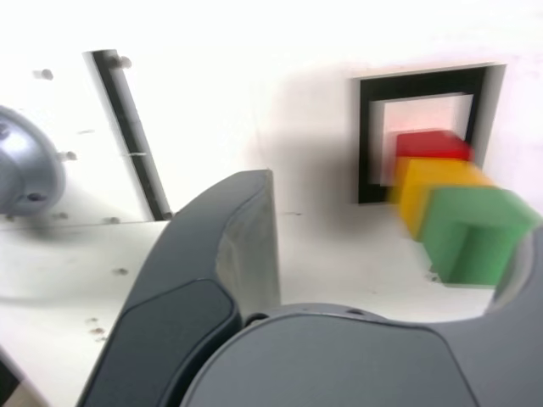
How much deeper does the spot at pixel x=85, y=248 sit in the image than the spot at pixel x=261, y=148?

about 2.8 inches

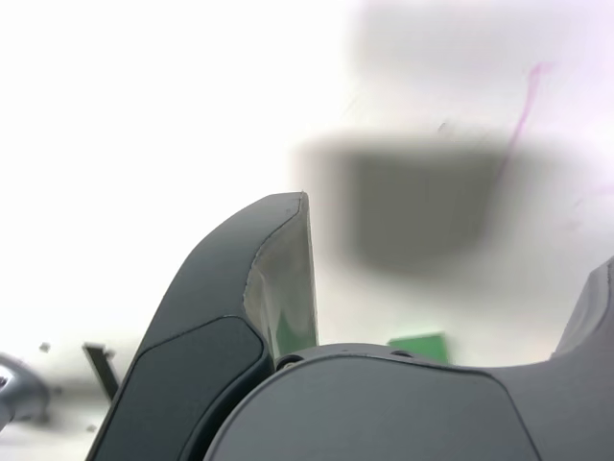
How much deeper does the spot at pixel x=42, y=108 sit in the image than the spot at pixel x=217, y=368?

about 5.9 inches

